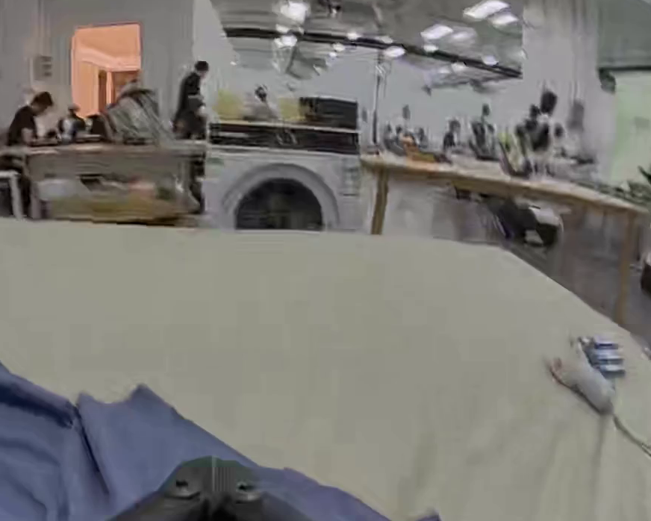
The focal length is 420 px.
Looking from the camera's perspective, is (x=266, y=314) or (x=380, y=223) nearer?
(x=266, y=314)

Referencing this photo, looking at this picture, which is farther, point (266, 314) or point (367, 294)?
point (367, 294)

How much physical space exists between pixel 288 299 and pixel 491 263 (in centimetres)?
64.2

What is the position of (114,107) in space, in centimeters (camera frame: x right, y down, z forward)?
(-89.5, -69.4, 163.0)

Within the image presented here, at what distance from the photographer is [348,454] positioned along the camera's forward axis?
390 mm

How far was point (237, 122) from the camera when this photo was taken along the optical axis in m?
1.50

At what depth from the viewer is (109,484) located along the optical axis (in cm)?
28.7

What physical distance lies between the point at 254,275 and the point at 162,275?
175mm

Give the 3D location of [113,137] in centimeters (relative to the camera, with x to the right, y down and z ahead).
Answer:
(-90.5, -55.6, 164.5)

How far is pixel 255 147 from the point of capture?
5.011 ft

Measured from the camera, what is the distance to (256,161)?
1547 millimetres

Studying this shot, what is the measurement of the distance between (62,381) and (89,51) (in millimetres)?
6840

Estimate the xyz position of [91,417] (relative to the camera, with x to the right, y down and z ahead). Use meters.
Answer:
(-0.222, 0.156, 0.349)

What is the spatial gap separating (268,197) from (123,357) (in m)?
1.22

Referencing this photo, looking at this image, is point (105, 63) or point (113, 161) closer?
point (113, 161)

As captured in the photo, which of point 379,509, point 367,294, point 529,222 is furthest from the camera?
point 529,222

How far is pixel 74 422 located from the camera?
13.39 inches

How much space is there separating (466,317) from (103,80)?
6.67 m

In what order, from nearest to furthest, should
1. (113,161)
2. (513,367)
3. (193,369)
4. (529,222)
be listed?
(193,369)
(513,367)
(113,161)
(529,222)

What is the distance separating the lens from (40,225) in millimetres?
969

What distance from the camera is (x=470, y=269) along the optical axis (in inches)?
40.38

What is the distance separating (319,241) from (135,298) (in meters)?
0.55

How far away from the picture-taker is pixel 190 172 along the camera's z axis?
170.3cm
